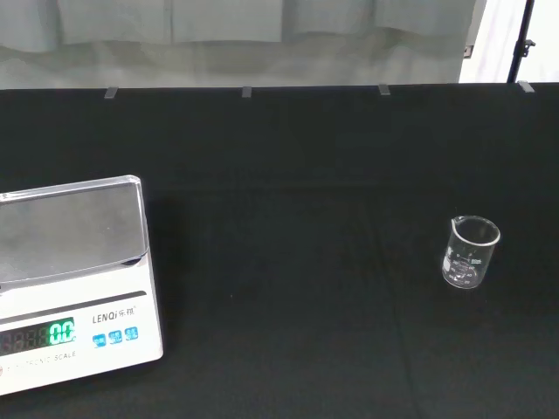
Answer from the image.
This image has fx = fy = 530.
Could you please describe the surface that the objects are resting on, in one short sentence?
The objects are resting on a flat surface covered with a black cloth.
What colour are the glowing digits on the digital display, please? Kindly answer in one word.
Green
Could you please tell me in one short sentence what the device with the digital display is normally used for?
It is a scale, normally used for weighing things.
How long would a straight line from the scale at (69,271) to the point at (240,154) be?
Looks like 380mm.
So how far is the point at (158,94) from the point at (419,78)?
Approximately 671mm.
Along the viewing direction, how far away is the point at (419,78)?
The depth is 1355mm.
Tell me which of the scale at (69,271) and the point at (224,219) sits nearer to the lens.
The scale at (69,271) is in front.
